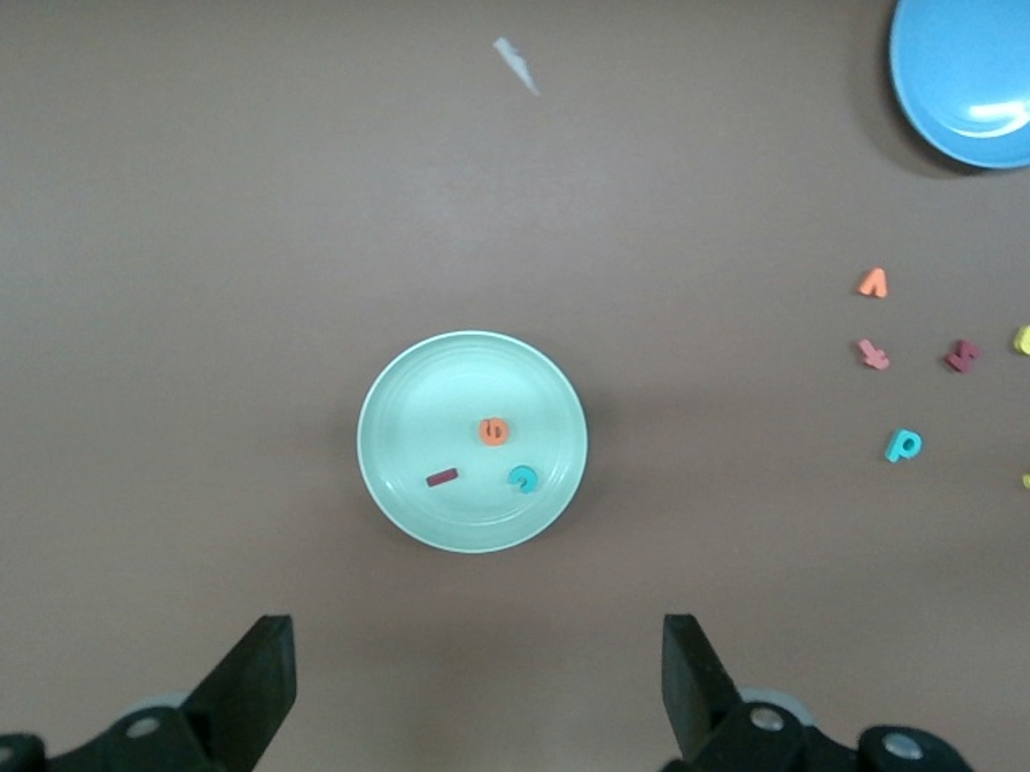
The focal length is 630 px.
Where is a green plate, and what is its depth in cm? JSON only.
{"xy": [427, 406], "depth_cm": 55.0}
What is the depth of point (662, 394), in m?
0.561
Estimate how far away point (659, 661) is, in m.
0.604
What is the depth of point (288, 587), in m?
0.579
